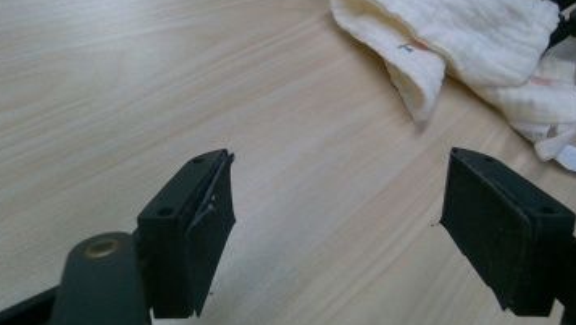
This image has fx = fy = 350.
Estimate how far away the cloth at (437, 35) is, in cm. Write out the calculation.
Actual span ≈ 18.3 cm
Endpoints: (332, 4), (572, 77)
Apparent span = √((572 - 332)² + (77 - 4)²) = 251 px
Distance = focal length × actual span / apparent span = 350 × 18.3 / 251 = 25.5 cm
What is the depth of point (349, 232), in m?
0.163
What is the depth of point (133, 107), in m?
0.173
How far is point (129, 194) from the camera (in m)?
0.148
